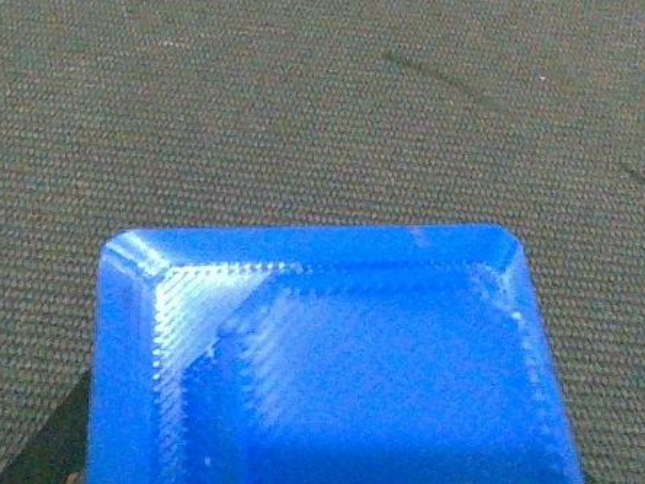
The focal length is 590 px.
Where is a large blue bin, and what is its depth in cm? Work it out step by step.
Position in the image: (317, 391)
Edge pixels: (93, 390), (558, 390)
Span in pixels = 558 - 93 = 465 px
Real span ≈ 4.9 cm
Distance from the camera = focal length × real span / span in pixels = 590 × 4.9 / 465 = 6.2 cm
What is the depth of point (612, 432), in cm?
11.8
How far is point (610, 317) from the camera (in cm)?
13.0
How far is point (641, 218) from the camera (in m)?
0.143
